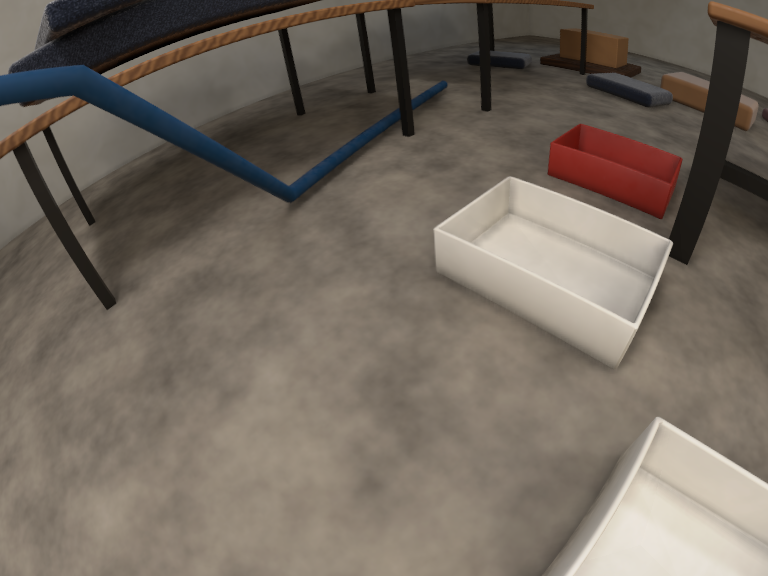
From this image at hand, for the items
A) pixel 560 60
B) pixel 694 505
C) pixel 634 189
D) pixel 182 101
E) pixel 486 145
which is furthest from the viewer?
pixel 560 60

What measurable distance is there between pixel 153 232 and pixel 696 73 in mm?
7261

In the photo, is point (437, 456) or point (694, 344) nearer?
point (437, 456)

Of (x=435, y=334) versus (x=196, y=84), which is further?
(x=196, y=84)

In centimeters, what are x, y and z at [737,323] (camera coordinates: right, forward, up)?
(108.7, 80.6, -10.9)

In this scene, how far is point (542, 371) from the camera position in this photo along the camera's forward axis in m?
0.839

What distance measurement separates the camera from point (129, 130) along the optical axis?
2.670 meters

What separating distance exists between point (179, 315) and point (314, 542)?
0.871 meters

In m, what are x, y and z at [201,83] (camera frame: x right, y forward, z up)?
(-1.726, 2.945, 1.934)

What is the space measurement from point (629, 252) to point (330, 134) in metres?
1.842

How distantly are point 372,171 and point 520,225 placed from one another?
2.571 ft

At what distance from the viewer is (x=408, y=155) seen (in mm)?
1819

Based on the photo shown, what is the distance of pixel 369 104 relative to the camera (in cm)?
264.9

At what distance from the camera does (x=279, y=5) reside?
4.202 feet

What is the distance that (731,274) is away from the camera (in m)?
0.948

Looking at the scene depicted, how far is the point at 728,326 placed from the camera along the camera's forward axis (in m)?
0.807

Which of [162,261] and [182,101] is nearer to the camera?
[162,261]

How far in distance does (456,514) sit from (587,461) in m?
0.295

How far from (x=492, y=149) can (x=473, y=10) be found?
16.108ft

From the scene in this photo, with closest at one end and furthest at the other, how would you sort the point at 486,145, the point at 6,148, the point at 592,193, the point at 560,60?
the point at 6,148, the point at 592,193, the point at 486,145, the point at 560,60

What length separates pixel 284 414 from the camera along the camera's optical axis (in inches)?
33.26

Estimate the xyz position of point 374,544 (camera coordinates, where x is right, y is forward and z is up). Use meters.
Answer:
(-0.018, 0.605, -0.484)

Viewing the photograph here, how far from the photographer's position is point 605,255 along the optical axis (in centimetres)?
108.4
